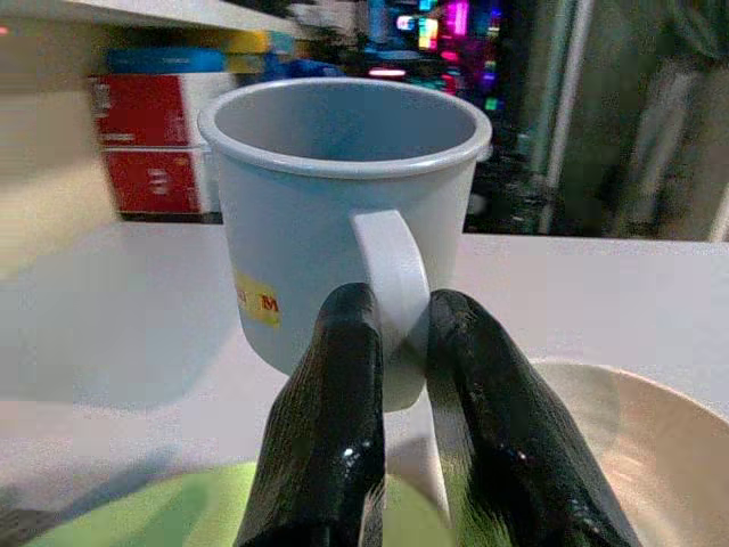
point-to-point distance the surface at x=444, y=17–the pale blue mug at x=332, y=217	111.7 cm
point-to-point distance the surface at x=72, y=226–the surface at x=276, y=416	71.4 cm
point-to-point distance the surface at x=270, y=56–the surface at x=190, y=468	67.0 cm
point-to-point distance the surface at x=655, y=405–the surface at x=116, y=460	30.8 cm
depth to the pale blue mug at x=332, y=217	10.8 cm
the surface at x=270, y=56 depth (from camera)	75.1 cm
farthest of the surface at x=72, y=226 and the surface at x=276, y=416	the surface at x=72, y=226
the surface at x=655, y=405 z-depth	24.4 cm
